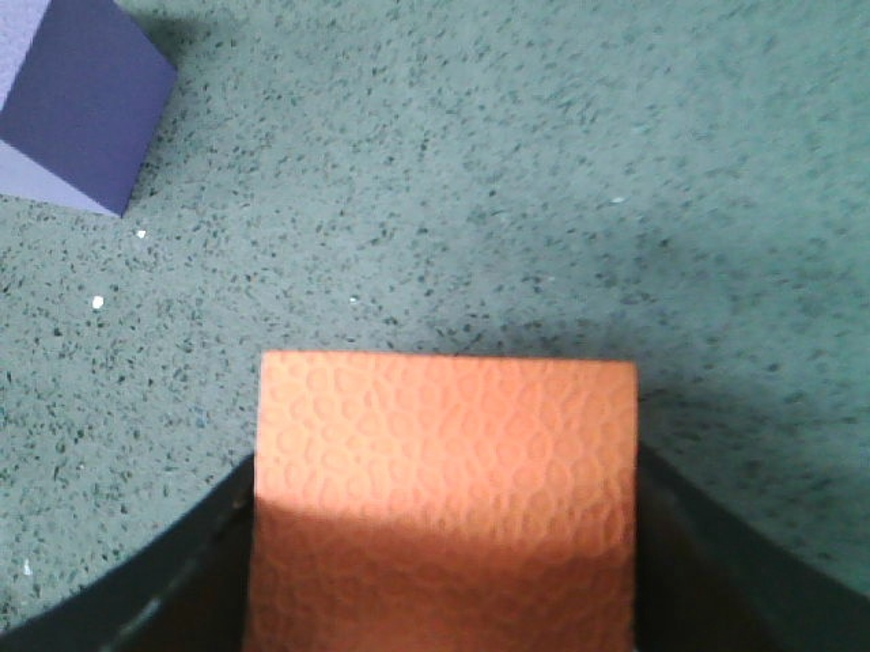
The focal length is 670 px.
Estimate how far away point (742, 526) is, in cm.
8.4
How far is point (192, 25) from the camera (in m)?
0.25
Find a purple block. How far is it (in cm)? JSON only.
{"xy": [86, 84], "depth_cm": 20.2}
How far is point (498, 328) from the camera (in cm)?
20.3
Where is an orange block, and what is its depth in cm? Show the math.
Position in the image: (445, 499)
Edges: (255, 501), (633, 507)
Apparent size = sqrt((633 - 255)^2 + (507 - 501)^2) = 378 px
Real size ≈ 5.5 cm
Distance = focal length * real size / apparent size = 670 * 5.5 / 378 = 9.7 cm
